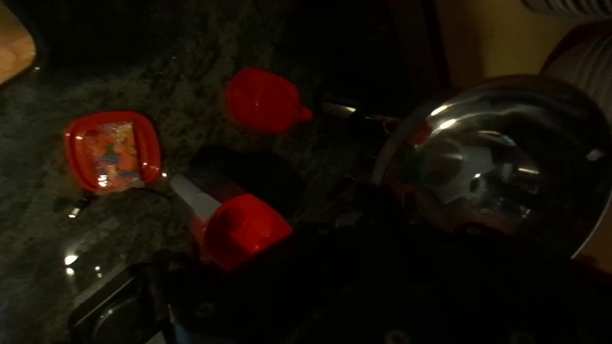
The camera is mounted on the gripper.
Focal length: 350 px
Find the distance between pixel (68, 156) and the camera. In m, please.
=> It's 0.640 m away.
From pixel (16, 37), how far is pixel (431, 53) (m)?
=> Just about 0.638 m.
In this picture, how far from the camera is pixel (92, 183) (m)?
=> Close to 0.667 m.
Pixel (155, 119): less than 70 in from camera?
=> yes
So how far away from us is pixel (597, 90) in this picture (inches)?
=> Roughly 15.4 in from the viewpoint.
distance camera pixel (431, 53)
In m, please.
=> Around 0.337 m.
